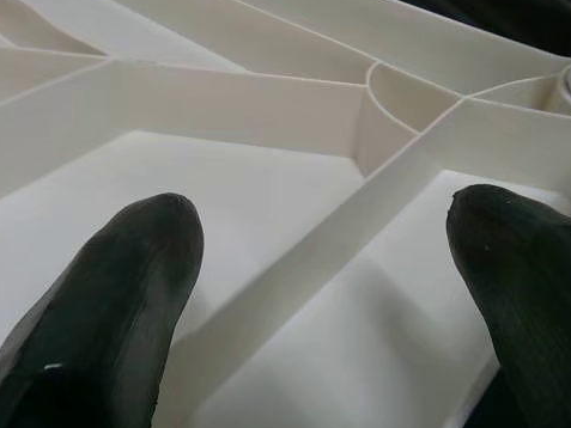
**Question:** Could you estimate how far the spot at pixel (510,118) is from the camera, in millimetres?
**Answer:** 162mm

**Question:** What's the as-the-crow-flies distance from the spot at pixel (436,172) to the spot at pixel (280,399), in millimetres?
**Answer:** 96mm

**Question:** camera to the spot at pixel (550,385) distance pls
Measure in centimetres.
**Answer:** 7.0cm

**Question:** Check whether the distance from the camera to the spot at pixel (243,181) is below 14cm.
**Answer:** no

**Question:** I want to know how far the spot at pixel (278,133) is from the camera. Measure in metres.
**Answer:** 0.188m

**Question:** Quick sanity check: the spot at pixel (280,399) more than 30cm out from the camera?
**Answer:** no

